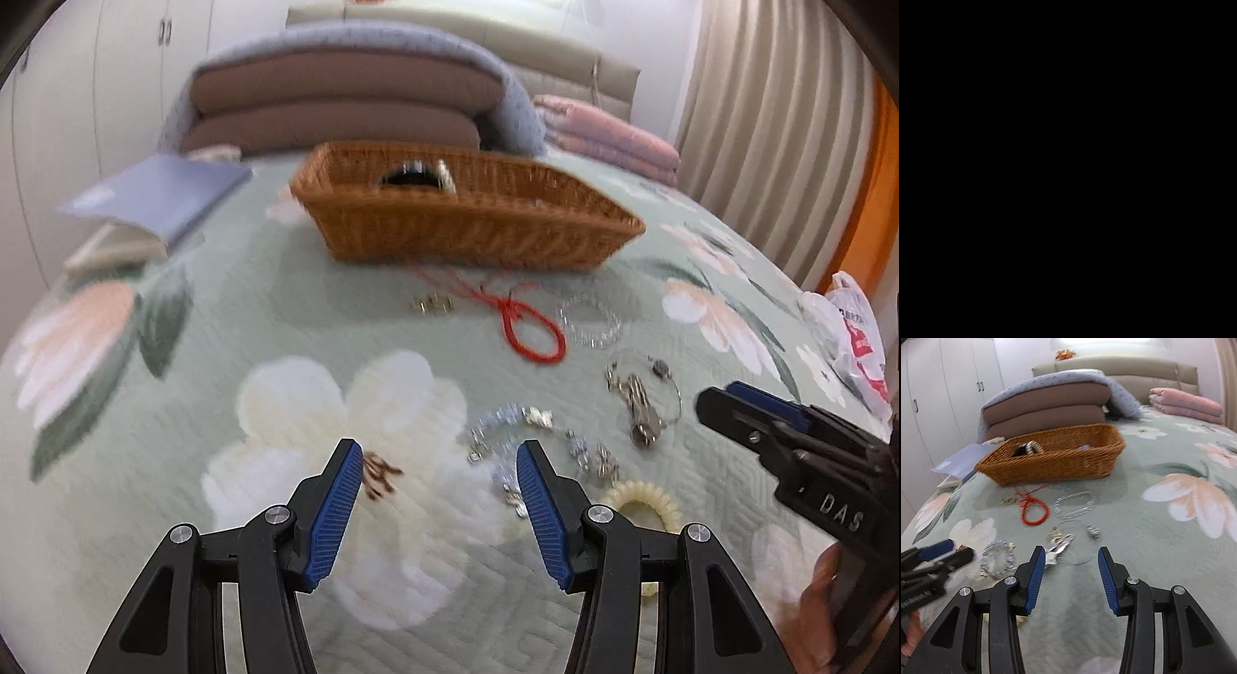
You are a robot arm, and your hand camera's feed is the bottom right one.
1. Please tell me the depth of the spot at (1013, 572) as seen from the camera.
15.8 cm
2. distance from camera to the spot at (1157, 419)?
68.2 cm
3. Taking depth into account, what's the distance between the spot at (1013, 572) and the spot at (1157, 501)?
21.2 cm
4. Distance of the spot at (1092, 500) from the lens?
23.1 cm
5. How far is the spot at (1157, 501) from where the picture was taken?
20.3 cm
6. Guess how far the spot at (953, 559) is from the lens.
12.5 cm
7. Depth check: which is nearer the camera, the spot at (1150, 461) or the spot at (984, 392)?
the spot at (1150, 461)
